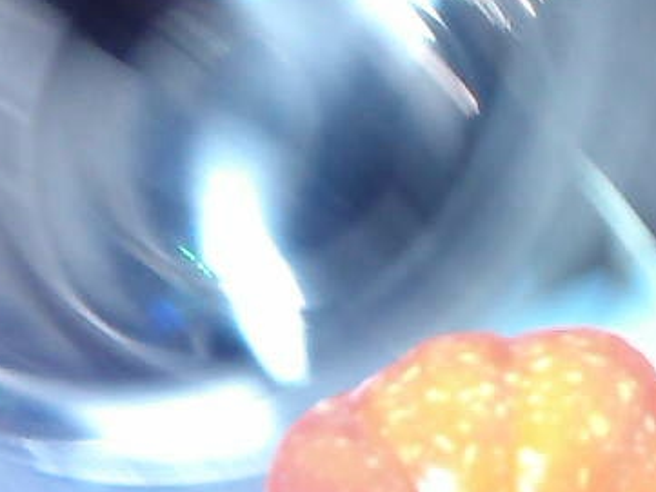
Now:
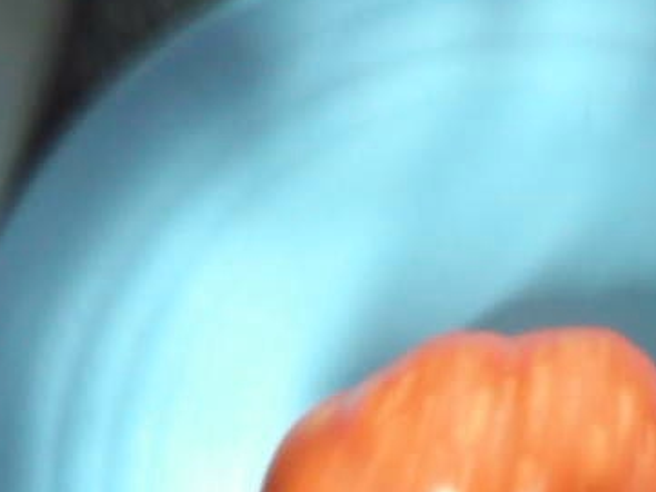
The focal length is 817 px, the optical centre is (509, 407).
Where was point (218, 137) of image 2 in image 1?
hidden
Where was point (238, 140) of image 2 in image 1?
hidden
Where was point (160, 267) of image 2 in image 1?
hidden
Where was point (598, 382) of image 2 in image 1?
moved
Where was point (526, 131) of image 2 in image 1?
out of view
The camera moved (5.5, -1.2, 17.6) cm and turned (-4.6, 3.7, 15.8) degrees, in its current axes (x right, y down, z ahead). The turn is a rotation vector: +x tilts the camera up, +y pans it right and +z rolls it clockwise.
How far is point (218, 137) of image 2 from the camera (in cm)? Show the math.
Same point in image 1: hidden, so can't triangulate
Depth ≈ 13.8 cm
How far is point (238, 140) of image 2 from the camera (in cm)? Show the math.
Same point in image 1: hidden, so can't triangulate
Depth ≈ 14.0 cm
